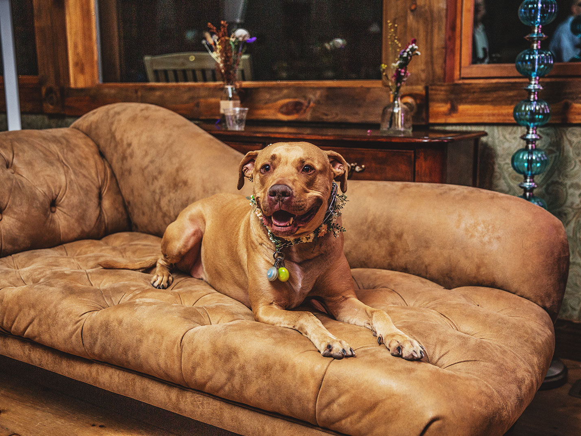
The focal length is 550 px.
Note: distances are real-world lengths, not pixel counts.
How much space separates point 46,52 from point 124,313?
12.5ft

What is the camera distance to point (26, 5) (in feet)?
16.6

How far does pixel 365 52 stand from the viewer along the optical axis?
12.1ft

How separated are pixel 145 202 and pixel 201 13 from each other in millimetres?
2158

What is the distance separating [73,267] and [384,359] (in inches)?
61.2

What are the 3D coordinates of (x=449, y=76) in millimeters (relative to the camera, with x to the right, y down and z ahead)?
(940, -838, 3273)

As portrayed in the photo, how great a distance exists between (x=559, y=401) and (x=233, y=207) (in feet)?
5.56

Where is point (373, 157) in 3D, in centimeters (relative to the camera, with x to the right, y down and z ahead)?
(44, -32, 295)

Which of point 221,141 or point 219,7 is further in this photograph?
point 219,7

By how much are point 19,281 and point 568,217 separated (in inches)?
109

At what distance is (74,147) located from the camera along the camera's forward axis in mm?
3004

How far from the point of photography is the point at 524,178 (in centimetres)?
282

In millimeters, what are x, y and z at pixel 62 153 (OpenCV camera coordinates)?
(-1201, -342, 2922)

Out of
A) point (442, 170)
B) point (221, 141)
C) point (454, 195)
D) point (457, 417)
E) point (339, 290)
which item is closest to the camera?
point (457, 417)

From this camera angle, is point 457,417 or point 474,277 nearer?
point 457,417

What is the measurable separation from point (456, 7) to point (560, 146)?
100 centimetres

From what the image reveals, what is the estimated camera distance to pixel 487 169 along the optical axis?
3266mm

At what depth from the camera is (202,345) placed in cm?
166

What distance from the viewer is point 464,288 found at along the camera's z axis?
6.98 ft

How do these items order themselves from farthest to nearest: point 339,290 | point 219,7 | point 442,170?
1. point 219,7
2. point 442,170
3. point 339,290

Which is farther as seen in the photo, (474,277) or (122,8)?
(122,8)

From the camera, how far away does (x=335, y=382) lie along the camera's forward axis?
1.42m

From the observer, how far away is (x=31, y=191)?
2.68 metres
